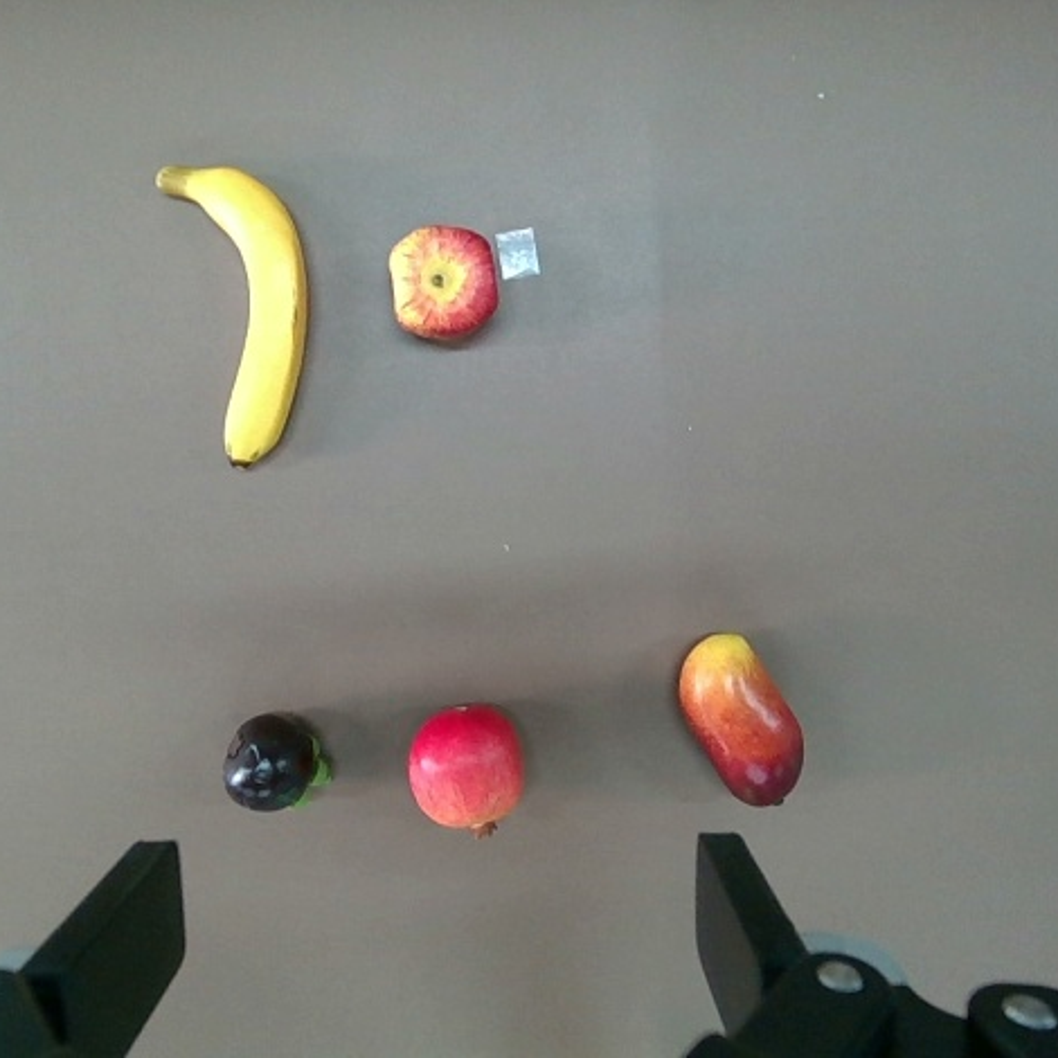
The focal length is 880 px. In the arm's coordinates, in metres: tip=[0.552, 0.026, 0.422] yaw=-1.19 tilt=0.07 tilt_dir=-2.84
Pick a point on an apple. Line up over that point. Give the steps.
Apple: pixel (446, 282)
Going straight down, the gripper lands at: (488, 517)
Offset right in the image ≈ -0.021 m
Offset up in the image ≈ 0.147 m
Image right, in the arm's axes = (cos(yaw), sin(yaw)) = (cos(-1.19), sin(-1.19)) = (0.372, -0.928)
Image up, in the arm's axes = (-sin(yaw), cos(yaw)) = (0.928, 0.372)
Move = offset right × image right + offset up × image up = -0.021 × (0.372, -0.928) + 0.147 × (0.928, 0.372) = (0.129, 0.074) m
Target = tip + move = (0.552, 0.026) + (0.129, 0.074) = (0.681, 0.100) m
Distance to move = √(0.129² + 0.074²) = 0.149 m
Already lined up (within 0.02 m)? 0.149 ≥ 0.02, so no
